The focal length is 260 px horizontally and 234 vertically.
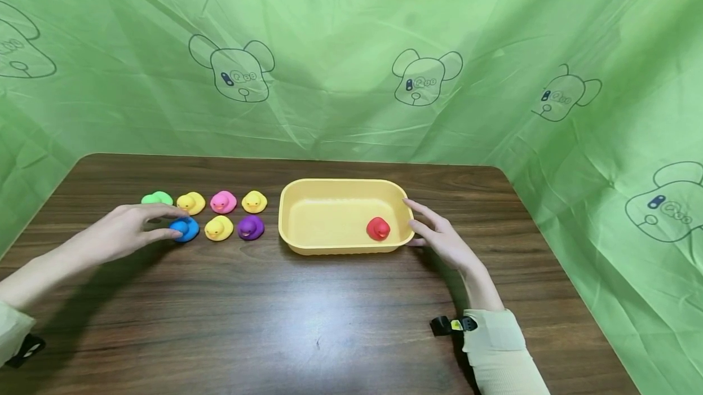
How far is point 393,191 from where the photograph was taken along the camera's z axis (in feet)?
1.756

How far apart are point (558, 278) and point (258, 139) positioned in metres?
0.694

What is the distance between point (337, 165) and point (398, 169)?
157 millimetres

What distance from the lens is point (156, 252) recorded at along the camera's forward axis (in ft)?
1.479

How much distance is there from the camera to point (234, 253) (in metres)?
0.468

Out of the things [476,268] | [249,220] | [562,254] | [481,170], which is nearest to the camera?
[476,268]

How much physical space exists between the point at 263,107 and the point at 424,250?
432 millimetres

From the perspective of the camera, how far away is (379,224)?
50.2 cm

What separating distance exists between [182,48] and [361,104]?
293 millimetres

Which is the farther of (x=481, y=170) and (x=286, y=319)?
(x=481, y=170)

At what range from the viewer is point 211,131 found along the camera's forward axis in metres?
0.539

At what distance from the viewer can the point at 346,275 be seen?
1.536ft

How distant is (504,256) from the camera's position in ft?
1.773

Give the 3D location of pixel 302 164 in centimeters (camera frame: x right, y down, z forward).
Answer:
(-11.8, -8.8, 63.0)

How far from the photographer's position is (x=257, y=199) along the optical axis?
0.513 m

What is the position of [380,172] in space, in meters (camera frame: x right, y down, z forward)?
(0.072, -0.069, 0.650)

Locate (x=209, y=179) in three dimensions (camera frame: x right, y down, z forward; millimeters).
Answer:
(-303, -43, 561)

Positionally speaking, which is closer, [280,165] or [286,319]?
[286,319]

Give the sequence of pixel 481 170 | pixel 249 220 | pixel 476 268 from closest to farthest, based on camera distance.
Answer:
pixel 476 268, pixel 249 220, pixel 481 170

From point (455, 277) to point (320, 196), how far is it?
12.30 inches

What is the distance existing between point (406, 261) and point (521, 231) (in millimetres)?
294

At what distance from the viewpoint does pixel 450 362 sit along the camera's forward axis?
0.407 m

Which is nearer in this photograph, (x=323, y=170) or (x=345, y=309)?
(x=345, y=309)
